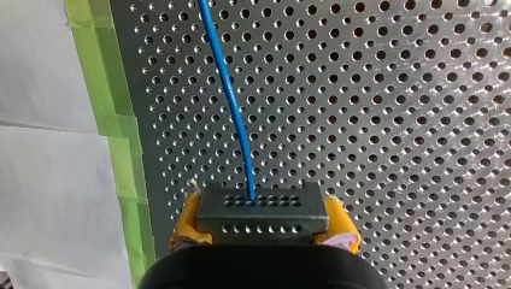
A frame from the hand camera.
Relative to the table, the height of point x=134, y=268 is 0.0 in.
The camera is 13.6 in above the table.
